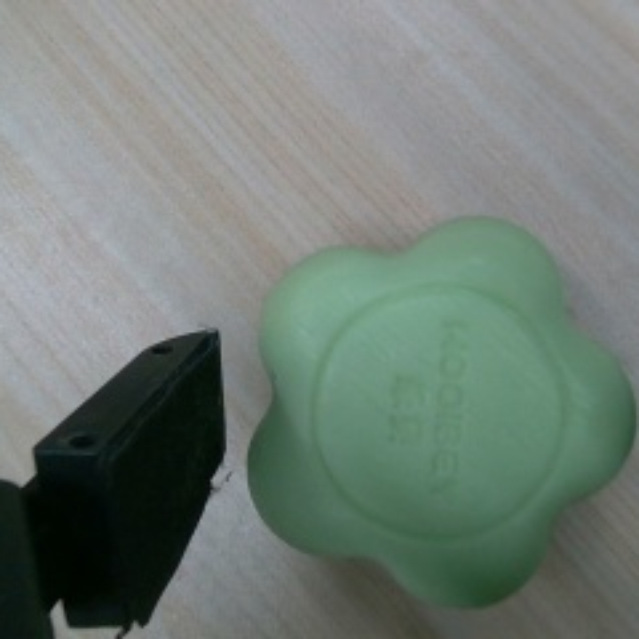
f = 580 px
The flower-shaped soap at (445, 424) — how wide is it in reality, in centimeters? 5.9 cm
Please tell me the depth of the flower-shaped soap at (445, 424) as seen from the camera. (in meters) 0.091 m
